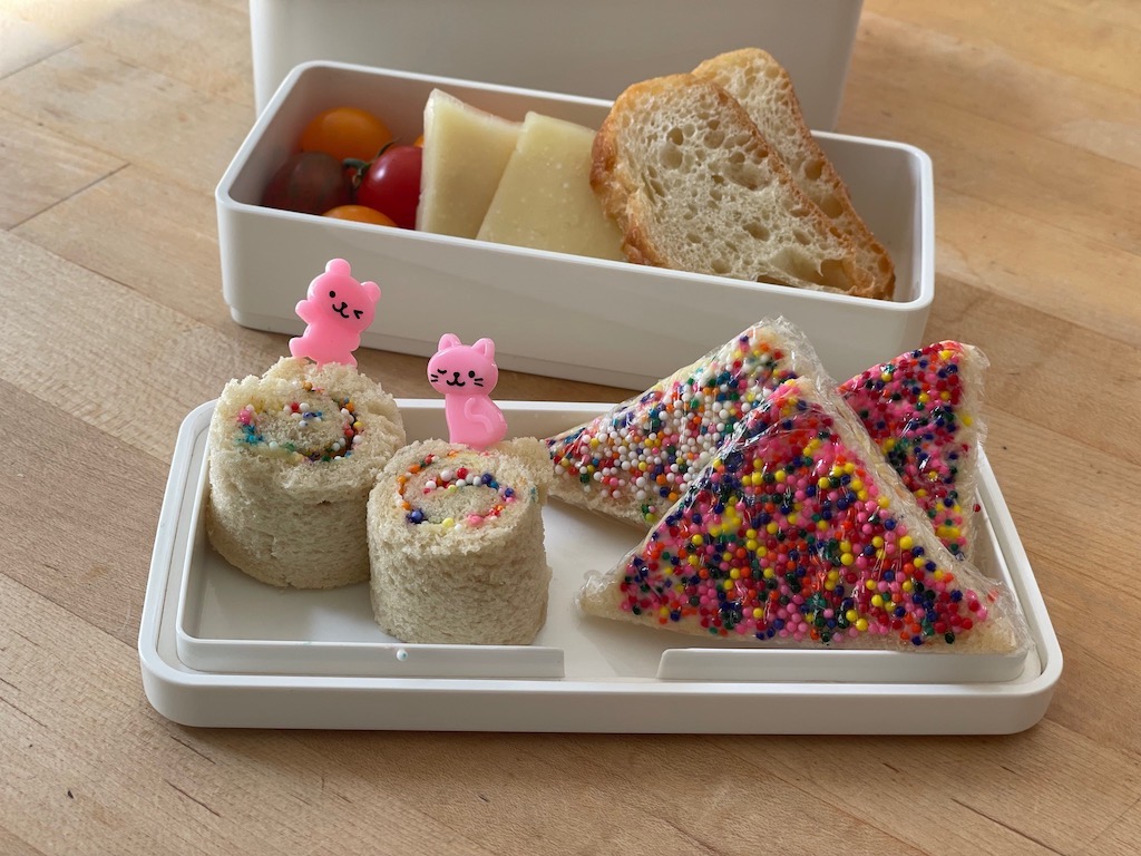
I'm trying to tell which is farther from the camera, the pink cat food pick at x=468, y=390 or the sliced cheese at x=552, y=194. sliced cheese
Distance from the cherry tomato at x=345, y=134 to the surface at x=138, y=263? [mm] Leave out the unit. 68
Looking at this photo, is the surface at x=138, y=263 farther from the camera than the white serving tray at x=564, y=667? Yes.
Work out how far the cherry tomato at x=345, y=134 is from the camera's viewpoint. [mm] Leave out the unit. 558
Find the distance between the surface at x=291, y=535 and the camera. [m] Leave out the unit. 0.42
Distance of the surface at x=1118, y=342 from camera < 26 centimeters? No.
